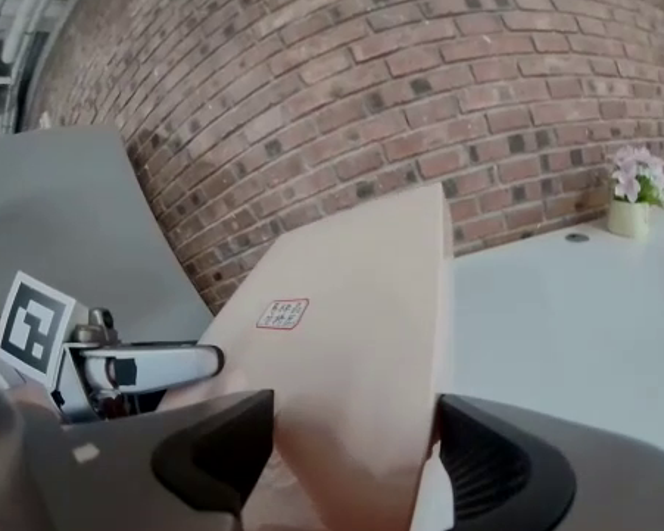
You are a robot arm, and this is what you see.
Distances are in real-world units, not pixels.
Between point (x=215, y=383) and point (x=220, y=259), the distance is 62.4cm.
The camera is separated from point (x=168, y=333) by 52.5cm.
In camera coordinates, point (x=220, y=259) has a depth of 68.2cm.
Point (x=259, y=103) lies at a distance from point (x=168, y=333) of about 62.8cm.
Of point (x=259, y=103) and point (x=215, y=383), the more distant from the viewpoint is point (x=259, y=103).
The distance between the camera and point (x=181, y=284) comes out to 61.8cm.
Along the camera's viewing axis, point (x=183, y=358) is 13.9cm out.
